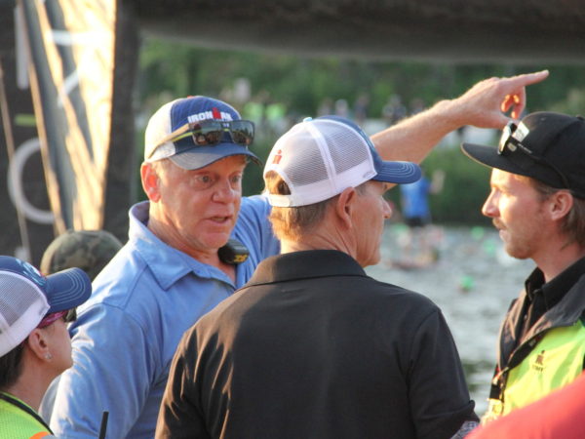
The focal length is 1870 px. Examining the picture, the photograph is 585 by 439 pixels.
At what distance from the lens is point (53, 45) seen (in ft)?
30.7

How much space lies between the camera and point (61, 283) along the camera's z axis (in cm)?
480

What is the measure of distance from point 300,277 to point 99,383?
3.22 ft

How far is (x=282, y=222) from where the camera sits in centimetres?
455

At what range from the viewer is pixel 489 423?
226 cm

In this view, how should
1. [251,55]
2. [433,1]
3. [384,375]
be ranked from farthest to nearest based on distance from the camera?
[251,55] > [433,1] > [384,375]

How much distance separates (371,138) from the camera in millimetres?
6918

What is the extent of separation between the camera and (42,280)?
15.5 ft

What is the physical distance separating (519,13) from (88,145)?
2229 mm

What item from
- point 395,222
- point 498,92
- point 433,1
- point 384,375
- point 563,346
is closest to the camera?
point 384,375

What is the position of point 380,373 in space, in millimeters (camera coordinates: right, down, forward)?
(193, 336, 4098)

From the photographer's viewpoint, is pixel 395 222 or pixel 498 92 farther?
pixel 395 222

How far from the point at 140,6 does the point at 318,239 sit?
464 centimetres

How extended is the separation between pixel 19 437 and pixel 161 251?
1552 millimetres

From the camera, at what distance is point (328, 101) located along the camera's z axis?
7100cm

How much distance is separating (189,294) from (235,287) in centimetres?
30

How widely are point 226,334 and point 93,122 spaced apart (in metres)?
4.79

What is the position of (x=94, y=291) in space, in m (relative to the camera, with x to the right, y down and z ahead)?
(-0.58, 0.21, 5.45)

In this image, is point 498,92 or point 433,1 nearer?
point 498,92

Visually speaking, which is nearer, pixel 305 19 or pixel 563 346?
pixel 563 346

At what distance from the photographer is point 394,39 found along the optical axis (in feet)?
30.0

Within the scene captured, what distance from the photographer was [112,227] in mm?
9148

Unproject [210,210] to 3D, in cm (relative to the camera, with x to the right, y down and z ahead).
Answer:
(-25, -3, 578)
